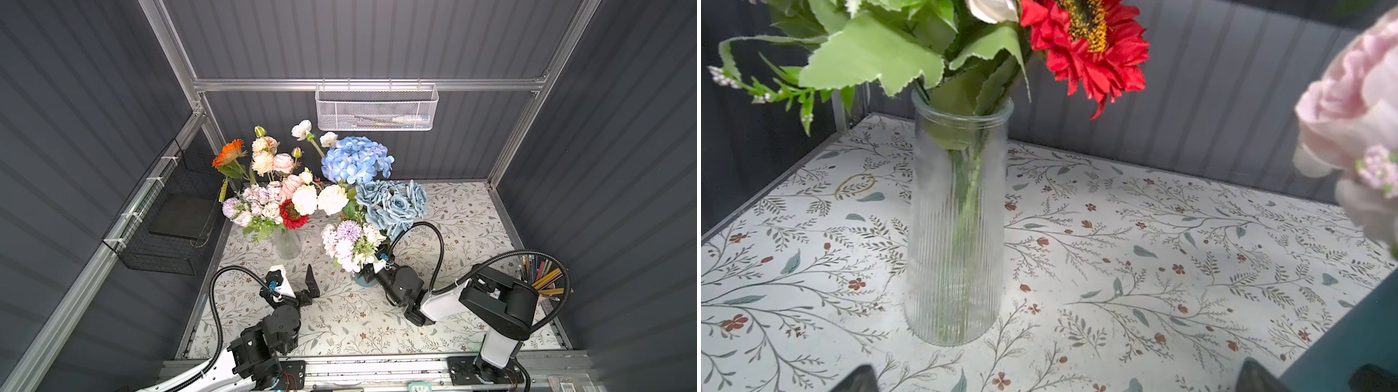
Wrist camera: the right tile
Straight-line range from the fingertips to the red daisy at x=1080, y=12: 6 inches.
